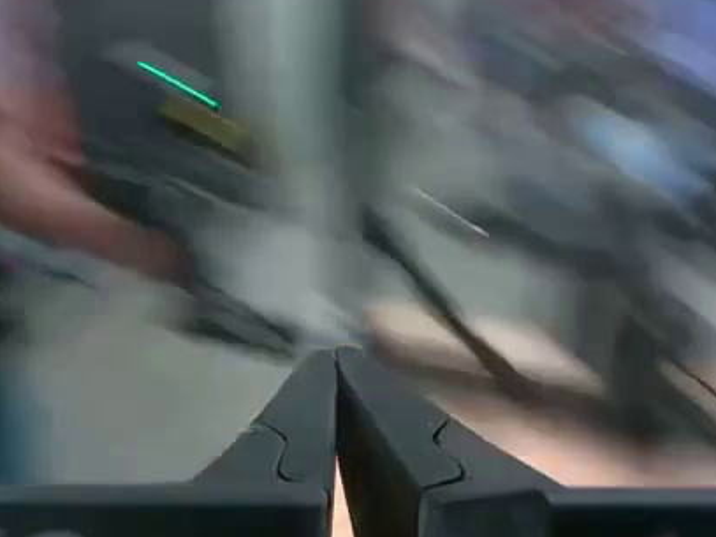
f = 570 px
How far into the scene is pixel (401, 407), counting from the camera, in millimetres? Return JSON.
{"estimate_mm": 80}
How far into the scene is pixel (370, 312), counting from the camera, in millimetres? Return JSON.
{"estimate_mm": 914}
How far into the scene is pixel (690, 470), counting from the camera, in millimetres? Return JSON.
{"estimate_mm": 671}
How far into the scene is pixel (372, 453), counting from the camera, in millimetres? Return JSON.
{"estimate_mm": 78}
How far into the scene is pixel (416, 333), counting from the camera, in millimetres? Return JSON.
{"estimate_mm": 847}
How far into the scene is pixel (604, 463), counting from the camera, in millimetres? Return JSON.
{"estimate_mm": 672}
